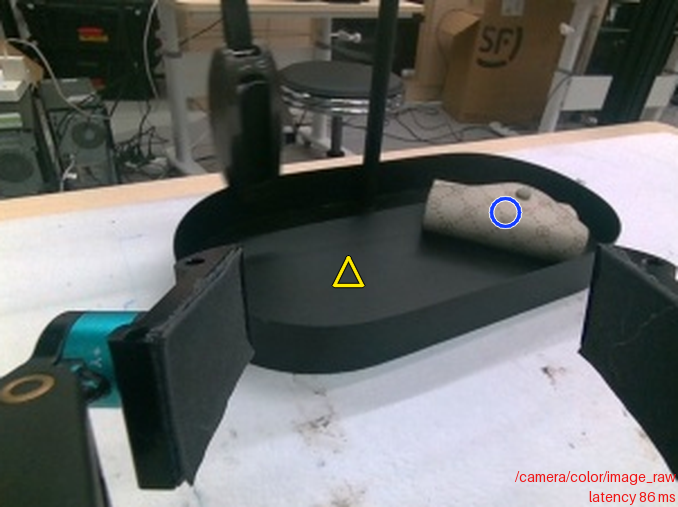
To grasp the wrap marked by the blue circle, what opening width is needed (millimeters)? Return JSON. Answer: {"estimate_mm": 44}
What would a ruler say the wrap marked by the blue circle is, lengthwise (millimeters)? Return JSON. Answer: {"estimate_mm": 107}
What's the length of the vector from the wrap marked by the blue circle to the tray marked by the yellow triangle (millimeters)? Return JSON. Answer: {"estimate_mm": 111}
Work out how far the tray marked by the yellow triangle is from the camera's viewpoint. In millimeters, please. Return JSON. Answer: {"estimate_mm": 302}
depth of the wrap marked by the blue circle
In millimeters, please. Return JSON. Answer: {"estimate_mm": 320}
